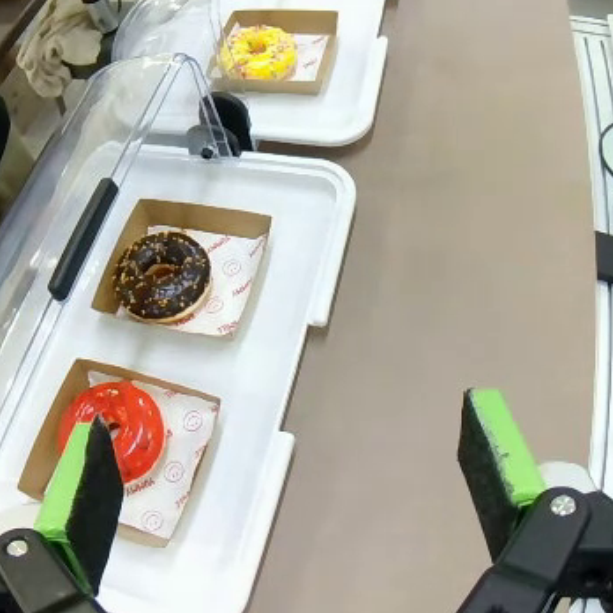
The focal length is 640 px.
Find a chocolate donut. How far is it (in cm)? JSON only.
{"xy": [162, 275], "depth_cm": 58.7}
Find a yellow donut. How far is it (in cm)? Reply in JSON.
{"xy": [259, 51], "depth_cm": 74.5}
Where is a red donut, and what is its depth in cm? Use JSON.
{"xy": [131, 413], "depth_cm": 50.5}
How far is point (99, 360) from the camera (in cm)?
56.7
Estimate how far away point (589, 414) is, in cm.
46.2
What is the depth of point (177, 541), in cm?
46.1
